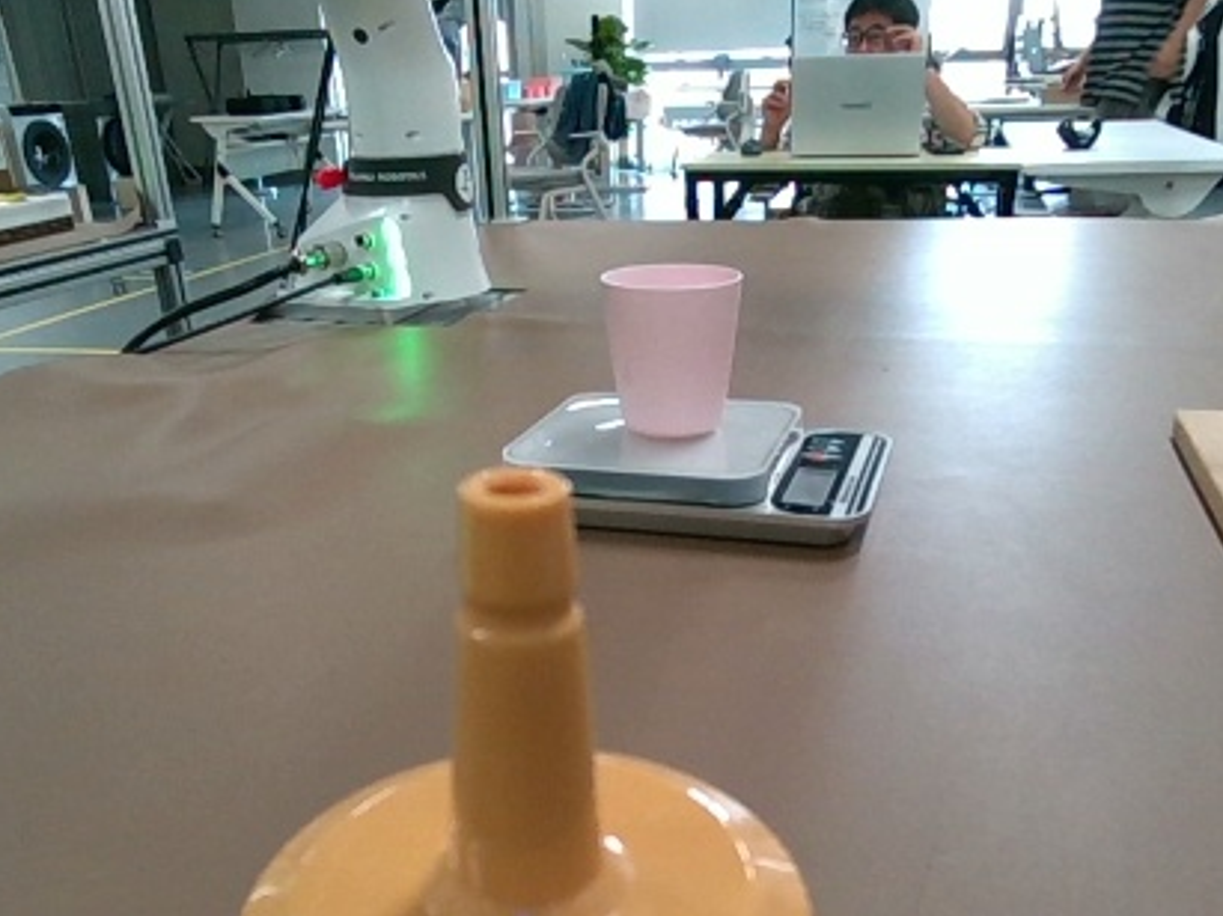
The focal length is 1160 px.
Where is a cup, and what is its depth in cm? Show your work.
Pixel: (671, 310)
Endpoints: (611, 350), (733, 350)
Span in pixels = 733 - 611 = 122 px
Actual span ≈ 6.5 cm
Distance = focal length · actual span / span in pixels = 1160 · 6.5 / 122 = 61.8 cm
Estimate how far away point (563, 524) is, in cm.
9.2
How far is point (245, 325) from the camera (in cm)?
113.4
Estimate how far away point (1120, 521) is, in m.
0.606
